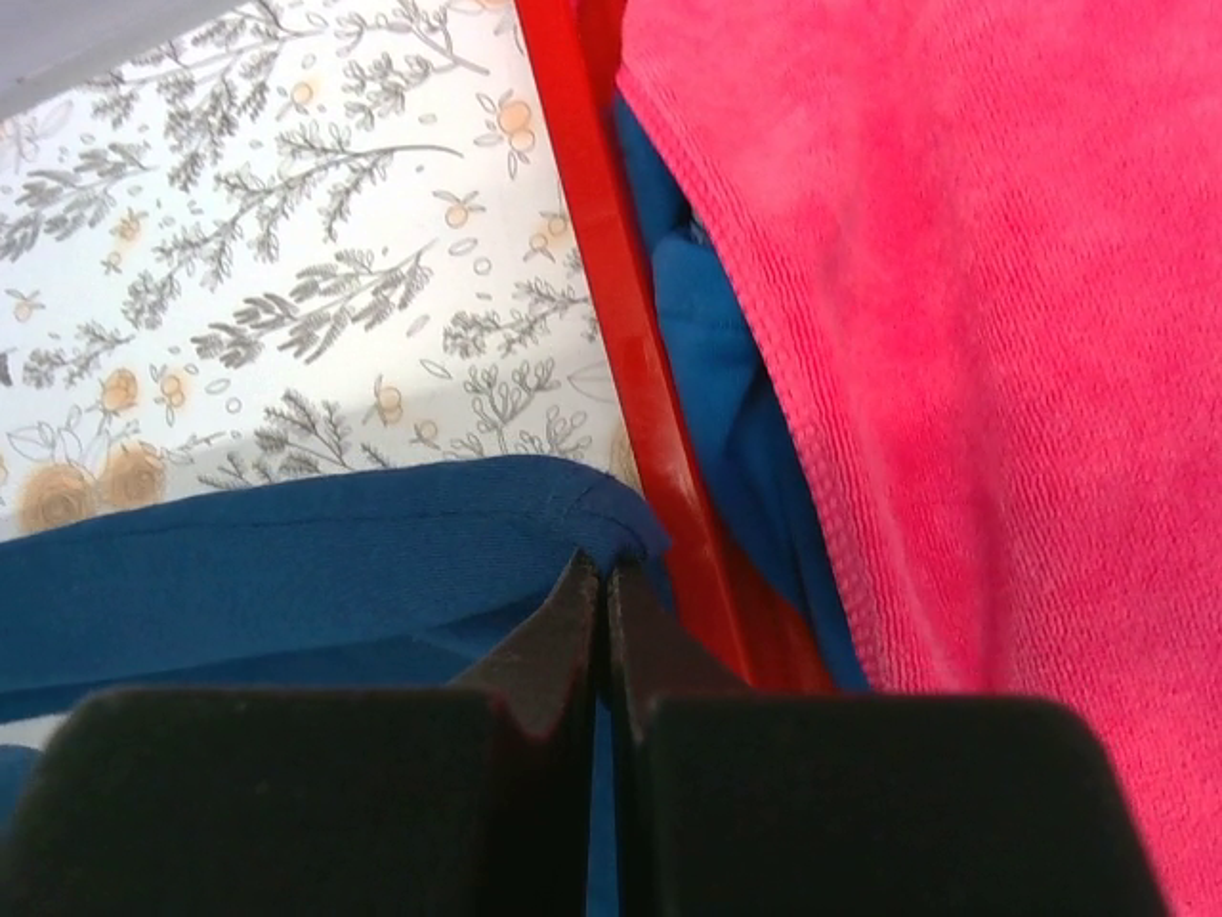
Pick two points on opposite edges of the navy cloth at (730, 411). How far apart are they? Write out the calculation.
True size ~ 14.1 cm
Endpoints: (622, 100), (800, 610)
Size in the image = sqrt((800 - 622)**2 + (610 - 100)**2) = 540 px
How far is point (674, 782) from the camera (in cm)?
3.2
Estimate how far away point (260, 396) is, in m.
0.30
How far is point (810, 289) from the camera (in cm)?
15.3
